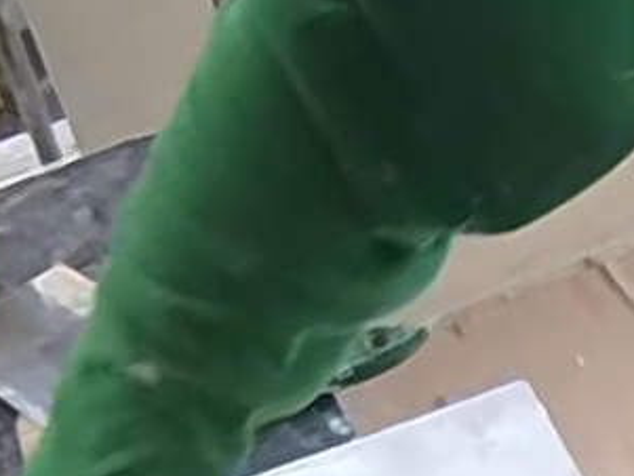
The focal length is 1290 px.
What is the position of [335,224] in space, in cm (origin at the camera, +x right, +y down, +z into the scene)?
(0.6, -0.4, 41.6)

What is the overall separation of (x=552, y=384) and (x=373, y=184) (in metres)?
1.450

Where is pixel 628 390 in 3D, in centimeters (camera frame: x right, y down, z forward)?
(44.3, 21.7, 179.1)

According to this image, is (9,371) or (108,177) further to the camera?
(108,177)

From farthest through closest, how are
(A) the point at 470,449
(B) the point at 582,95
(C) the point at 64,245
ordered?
1. (C) the point at 64,245
2. (A) the point at 470,449
3. (B) the point at 582,95

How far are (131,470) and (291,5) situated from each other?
15.0 centimetres

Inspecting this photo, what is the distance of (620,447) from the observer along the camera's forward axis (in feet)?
5.786

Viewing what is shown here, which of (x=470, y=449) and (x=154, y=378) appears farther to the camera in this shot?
(x=470, y=449)

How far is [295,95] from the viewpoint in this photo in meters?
0.407

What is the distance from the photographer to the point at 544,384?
5.861ft

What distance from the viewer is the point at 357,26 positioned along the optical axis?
0.391m

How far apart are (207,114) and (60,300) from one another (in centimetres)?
47.0

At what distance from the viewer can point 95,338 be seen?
16.01 inches

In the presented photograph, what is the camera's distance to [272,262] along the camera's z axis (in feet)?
1.344

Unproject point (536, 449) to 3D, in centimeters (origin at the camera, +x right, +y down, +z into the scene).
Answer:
(11.9, 11.6, 69.1)

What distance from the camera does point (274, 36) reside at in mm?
408

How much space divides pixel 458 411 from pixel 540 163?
33.7cm

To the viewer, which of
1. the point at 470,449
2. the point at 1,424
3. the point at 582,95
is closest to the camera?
the point at 582,95

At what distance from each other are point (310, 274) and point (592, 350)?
1.450 metres

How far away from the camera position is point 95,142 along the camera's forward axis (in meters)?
2.567

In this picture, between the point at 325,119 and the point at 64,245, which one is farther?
the point at 64,245

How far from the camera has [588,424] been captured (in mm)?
1778

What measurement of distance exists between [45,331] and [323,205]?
1.509 ft
